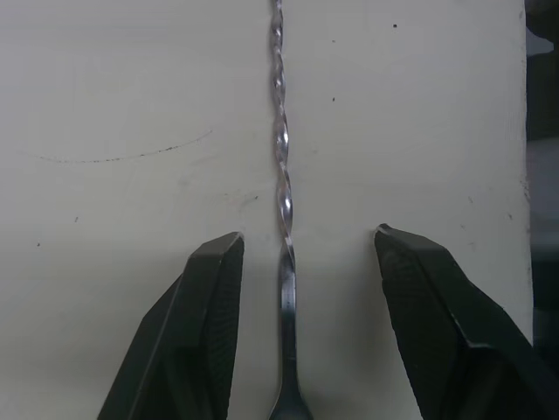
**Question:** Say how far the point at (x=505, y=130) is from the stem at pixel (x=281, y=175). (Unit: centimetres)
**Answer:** approximately 7.0 cm

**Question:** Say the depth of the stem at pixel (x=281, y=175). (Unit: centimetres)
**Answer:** approximately 10.8 cm

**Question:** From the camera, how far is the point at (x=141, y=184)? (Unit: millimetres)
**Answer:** approximately 112 mm

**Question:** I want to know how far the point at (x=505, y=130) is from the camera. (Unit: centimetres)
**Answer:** approximately 10.5 cm

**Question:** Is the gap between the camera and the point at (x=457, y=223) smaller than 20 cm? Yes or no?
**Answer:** yes

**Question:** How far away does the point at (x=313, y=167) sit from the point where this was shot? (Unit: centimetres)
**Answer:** approximately 10.8 cm

